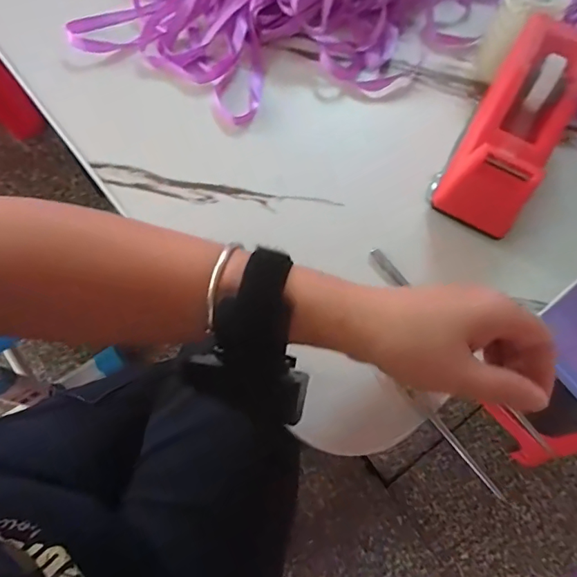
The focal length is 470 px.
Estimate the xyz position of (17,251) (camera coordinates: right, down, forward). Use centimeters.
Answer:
(-12.4, -1.6, 21.7)

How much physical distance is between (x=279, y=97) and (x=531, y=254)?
0.240m

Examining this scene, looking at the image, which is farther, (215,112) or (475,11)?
(475,11)

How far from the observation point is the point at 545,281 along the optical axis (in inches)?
13.85

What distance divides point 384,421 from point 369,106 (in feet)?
0.862

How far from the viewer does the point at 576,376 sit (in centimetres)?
66.7

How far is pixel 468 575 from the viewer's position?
2.929 feet

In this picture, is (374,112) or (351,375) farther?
(374,112)

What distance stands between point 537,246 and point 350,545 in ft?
2.554

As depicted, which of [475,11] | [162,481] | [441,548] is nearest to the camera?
[162,481]

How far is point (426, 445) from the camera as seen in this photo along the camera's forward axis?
982mm

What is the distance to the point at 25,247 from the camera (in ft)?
0.719

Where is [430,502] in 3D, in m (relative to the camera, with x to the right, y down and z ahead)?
(0.291, 0.440, 0.929)

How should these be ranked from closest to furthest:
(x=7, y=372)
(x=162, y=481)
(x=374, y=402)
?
1. (x=374, y=402)
2. (x=162, y=481)
3. (x=7, y=372)

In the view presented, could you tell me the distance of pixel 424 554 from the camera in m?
0.903

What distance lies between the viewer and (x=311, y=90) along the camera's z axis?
1.331 feet

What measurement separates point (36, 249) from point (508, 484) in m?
1.033

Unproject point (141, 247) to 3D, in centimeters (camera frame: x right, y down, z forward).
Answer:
(-7.1, -2.0, 22.8)

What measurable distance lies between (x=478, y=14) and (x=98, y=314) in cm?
43.5

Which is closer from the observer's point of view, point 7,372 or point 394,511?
point 7,372

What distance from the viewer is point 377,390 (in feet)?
1.018

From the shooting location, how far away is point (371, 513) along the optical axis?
92.4 centimetres

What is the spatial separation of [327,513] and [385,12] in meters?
0.864
